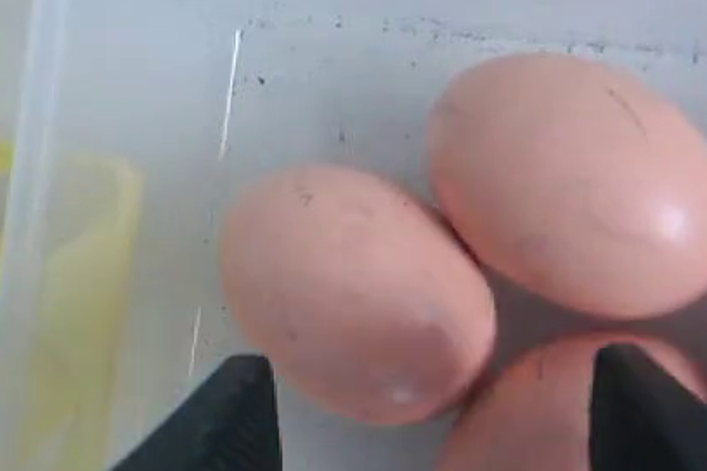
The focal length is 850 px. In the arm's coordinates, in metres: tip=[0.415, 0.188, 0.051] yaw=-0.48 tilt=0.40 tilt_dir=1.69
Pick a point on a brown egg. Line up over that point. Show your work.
Brown egg: at (349, 283)
Going straight down, the gripper lands at: (468, 362)
Offset right in the image ≈ -0.019 m
Offset up in the image ≈ 0.014 m
Image right, in the arm's axes = (cos(yaw), sin(yaw)) = (cos(-0.48), sin(-0.48)) = (0.887, -0.462)
Image up, in the arm's axes = (-sin(yaw), cos(yaw)) = (0.462, 0.887)
Move = offset right · image right + offset up · image up = -0.019 · (0.887, -0.462) + 0.014 · (0.462, 0.887) = (-0.010, 0.021) m
New position = tip + move = (0.415, 0.188) + (-0.010, 0.021) = (0.405, 0.209) m
Length of the move = √((-0.010)² + 0.021²) = 0.023 m
Lined up before moving (within 0.02 m)? 0.023 ≥ 0.02, so no
